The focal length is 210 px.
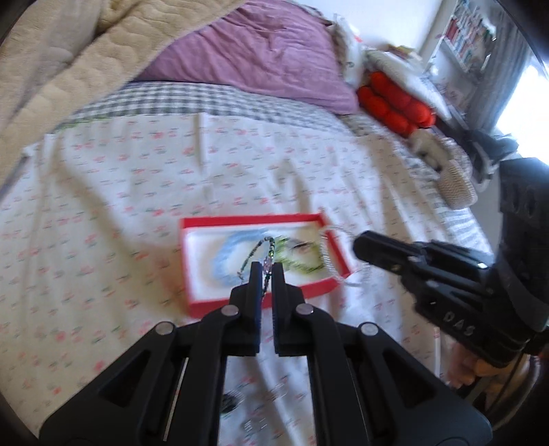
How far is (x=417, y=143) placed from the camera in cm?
67.0

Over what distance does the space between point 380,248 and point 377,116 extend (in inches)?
35.17

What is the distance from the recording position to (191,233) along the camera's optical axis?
212 millimetres

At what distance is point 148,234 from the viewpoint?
22.7cm

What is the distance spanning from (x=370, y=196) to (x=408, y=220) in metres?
0.12

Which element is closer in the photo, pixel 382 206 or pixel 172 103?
pixel 172 103

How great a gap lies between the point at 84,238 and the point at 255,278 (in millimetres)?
234

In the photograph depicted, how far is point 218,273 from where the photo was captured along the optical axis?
0.19 m

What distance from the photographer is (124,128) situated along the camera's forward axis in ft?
0.92

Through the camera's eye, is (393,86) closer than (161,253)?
No

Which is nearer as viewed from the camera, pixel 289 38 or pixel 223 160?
pixel 223 160

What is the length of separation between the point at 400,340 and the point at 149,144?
50.8 centimetres

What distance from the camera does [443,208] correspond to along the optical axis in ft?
1.48

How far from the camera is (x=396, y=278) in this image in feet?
1.02

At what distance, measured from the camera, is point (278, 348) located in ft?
0.22

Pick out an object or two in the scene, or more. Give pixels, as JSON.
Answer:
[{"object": "thin dark beaded bracelet", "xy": [256, 252]}]

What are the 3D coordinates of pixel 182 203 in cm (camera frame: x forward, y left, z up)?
(27.1, 11.3, 1.7)

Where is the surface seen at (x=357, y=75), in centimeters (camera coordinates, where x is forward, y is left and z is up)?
(68.7, -39.0, 59.8)
